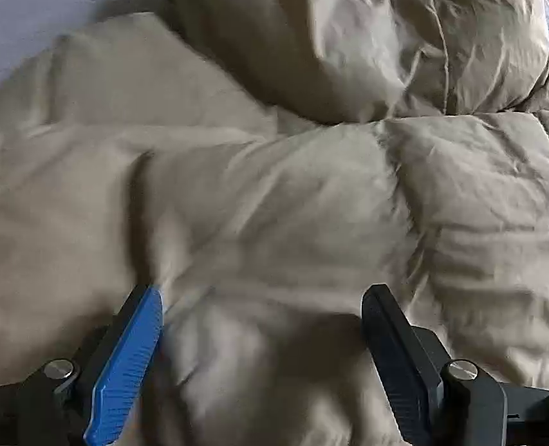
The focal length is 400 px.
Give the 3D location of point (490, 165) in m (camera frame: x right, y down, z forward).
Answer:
(0.084, -0.021, 0.138)

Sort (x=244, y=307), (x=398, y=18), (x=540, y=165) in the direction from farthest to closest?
(x=398, y=18), (x=540, y=165), (x=244, y=307)

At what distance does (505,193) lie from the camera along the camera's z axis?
133mm

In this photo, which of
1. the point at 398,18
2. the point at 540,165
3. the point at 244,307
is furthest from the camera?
the point at 398,18

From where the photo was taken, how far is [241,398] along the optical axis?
0.101 m

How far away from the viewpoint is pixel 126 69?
0.149m

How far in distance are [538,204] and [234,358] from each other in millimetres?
126

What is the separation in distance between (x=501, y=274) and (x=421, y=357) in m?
0.060

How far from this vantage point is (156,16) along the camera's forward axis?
0.164m

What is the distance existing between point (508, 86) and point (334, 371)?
0.575ft

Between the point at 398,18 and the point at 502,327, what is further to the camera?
the point at 398,18

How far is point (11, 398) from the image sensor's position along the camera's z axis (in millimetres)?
66

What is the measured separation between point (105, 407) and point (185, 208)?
0.233ft

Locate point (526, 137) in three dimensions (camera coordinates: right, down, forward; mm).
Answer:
(114, -36, 151)

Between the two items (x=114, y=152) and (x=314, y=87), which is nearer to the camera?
(x=114, y=152)

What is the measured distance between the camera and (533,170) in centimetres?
14.1

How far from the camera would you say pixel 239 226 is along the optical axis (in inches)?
5.00

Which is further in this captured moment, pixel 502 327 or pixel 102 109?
pixel 102 109

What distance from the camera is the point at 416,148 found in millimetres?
141

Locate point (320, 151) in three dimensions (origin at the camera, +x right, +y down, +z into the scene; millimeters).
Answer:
(17, -26, 142)

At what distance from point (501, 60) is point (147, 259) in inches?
7.69

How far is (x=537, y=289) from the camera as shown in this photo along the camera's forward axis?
4.67 inches
